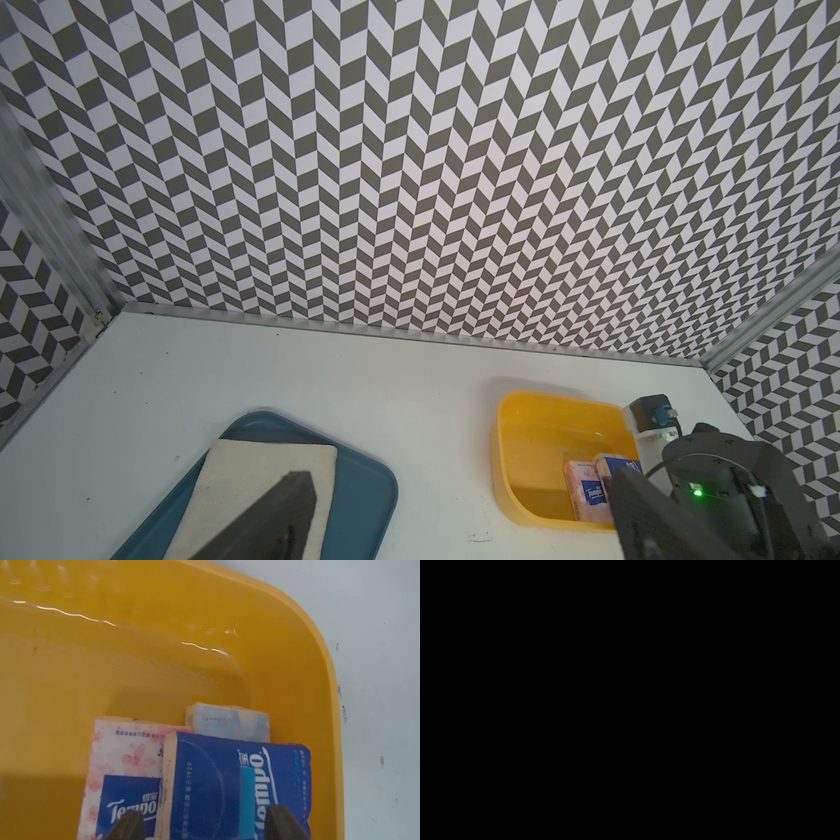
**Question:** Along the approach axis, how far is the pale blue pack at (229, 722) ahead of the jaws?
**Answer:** about 6.4cm

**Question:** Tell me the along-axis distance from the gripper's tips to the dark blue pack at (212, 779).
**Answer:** about 2.4cm

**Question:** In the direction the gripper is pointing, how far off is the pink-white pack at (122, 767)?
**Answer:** about 2.9cm

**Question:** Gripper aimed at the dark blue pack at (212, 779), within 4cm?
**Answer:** yes

